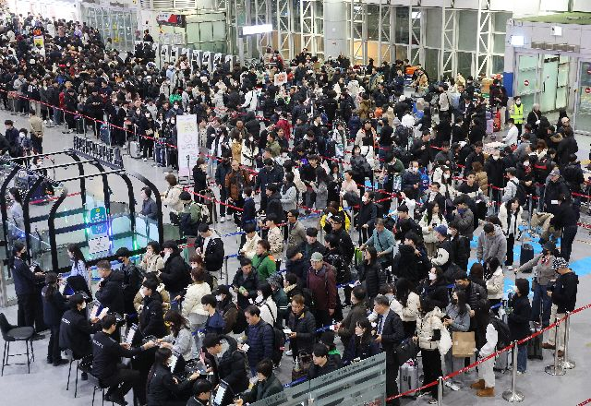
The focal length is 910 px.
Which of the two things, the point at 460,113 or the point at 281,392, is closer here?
the point at 281,392

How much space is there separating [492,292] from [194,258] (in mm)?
4193

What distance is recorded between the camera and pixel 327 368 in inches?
402

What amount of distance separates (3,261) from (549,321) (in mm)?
8860

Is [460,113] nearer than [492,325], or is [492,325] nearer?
[492,325]

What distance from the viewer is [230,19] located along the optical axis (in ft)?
142

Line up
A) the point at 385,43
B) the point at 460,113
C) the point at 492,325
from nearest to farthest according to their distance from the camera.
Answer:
the point at 492,325 → the point at 460,113 → the point at 385,43

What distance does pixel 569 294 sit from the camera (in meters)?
12.2

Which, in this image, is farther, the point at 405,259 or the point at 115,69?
the point at 115,69

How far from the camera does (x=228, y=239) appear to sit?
1805cm

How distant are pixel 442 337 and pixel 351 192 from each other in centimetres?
619

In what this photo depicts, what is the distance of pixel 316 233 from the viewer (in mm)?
13562

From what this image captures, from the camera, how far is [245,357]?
10.7 m

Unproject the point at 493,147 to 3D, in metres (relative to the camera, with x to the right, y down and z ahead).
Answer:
(4.66, -1.31, 21.30)

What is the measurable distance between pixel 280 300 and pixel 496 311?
3034mm

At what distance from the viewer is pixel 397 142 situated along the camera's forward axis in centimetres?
2098

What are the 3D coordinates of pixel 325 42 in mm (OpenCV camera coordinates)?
(1216, -6492, 36688)

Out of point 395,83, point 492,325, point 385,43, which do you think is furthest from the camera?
point 385,43

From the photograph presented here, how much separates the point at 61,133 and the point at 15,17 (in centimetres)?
3077

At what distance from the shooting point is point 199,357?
36.6 ft

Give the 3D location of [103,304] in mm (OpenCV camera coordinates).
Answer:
(-2644, 1395, 12492)

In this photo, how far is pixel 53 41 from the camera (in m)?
44.9

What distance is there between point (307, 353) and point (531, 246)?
20.6 ft
